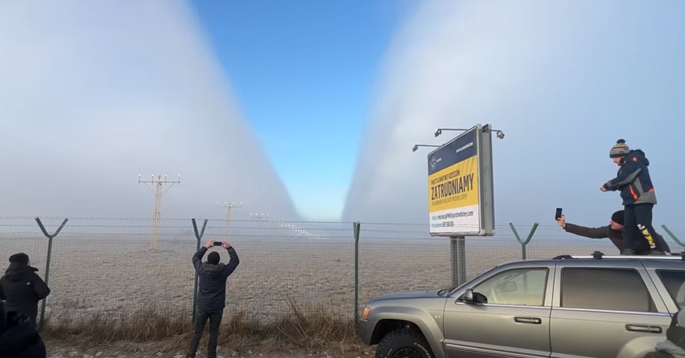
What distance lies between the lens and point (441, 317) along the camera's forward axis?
536 centimetres

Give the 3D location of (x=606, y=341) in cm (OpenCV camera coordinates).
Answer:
(253, 156, 421)

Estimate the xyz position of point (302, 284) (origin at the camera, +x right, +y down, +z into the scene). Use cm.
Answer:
(-138, 368, 1559)

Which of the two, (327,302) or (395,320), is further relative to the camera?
(327,302)

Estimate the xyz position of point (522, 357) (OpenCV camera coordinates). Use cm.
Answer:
(191, 189, 467)

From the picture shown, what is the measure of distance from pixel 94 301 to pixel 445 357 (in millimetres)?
9781

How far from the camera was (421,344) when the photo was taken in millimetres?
5530

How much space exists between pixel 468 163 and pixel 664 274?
3890 mm

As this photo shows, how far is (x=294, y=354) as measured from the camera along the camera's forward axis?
7210 millimetres

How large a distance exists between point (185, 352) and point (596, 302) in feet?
19.6

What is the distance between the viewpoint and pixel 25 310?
590 cm

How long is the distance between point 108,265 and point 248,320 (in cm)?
1592

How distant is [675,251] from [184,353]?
39.3 feet

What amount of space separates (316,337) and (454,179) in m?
3.86

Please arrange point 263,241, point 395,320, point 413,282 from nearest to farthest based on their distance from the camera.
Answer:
point 395,320, point 263,241, point 413,282

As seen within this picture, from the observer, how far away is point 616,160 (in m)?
6.92

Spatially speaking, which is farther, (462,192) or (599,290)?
(462,192)

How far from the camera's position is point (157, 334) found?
7.64m

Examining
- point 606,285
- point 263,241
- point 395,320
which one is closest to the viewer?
point 606,285

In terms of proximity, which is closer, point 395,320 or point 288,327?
point 395,320

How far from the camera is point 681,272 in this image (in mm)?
4190

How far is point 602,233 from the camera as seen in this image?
24.6ft

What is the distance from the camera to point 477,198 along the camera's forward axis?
24.4 ft
